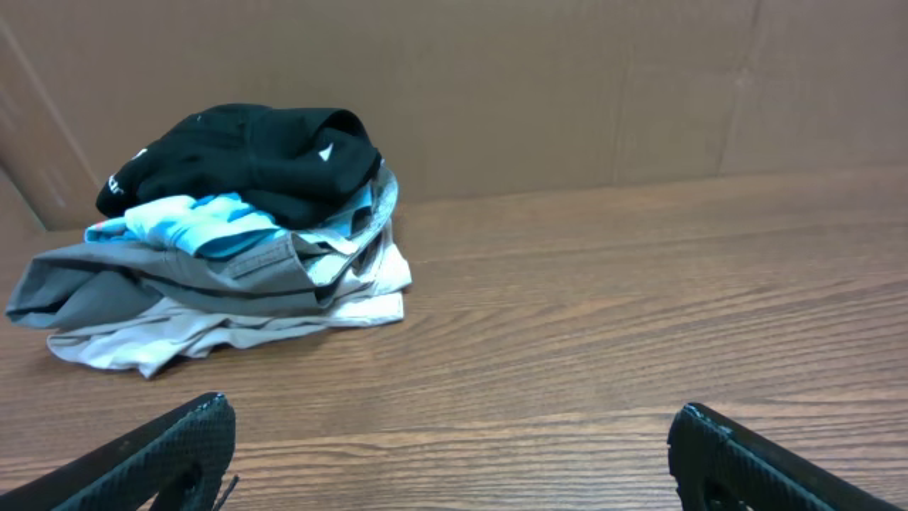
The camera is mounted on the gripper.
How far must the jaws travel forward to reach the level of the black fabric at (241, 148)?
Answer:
The black fabric at (241, 148): 34 centimeters.
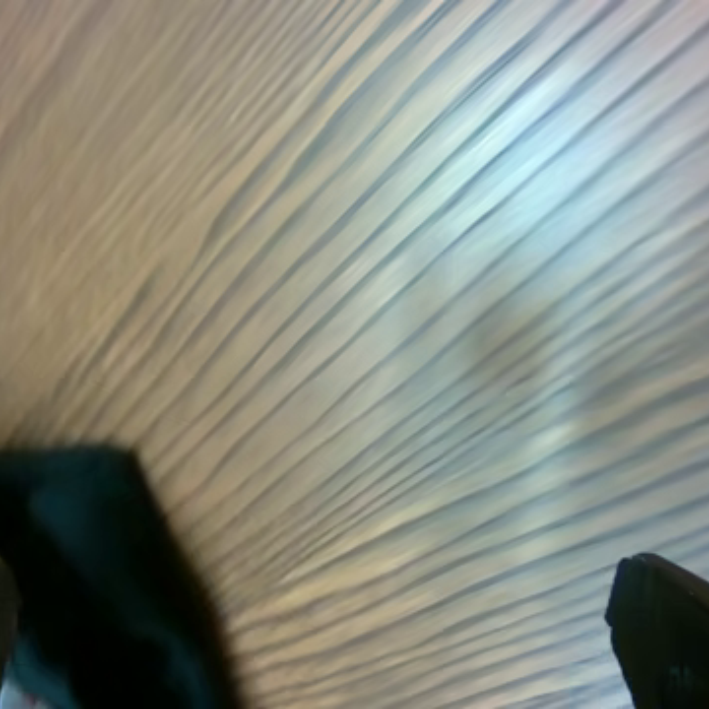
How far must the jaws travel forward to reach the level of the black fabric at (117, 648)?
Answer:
The black fabric at (117, 648): 12 centimeters.
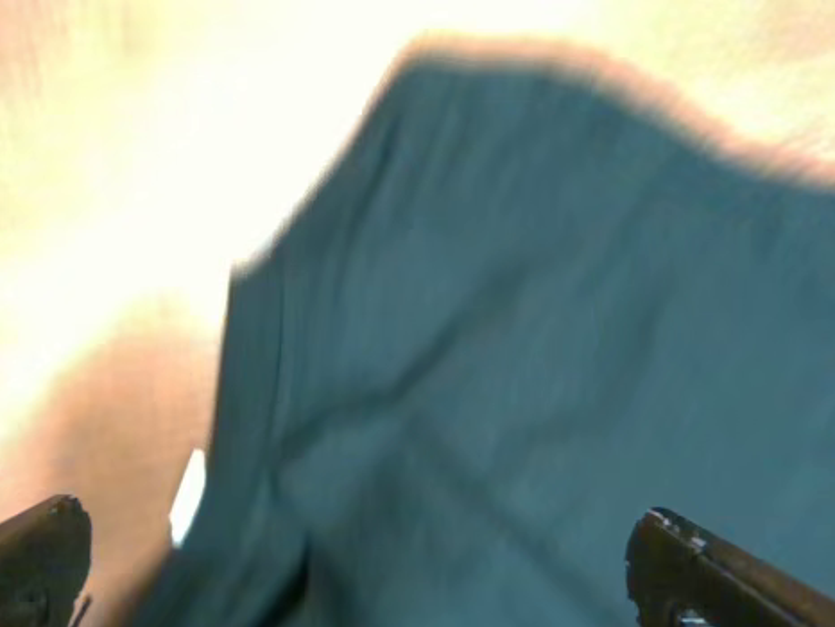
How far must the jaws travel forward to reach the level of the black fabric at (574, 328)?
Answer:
The black fabric at (574, 328): 14 centimeters.
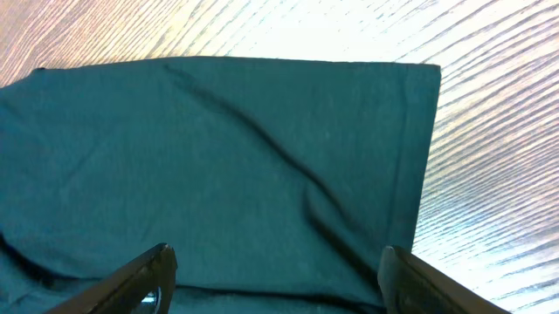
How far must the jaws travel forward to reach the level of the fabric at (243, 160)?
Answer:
The fabric at (243, 160): 15 centimeters.
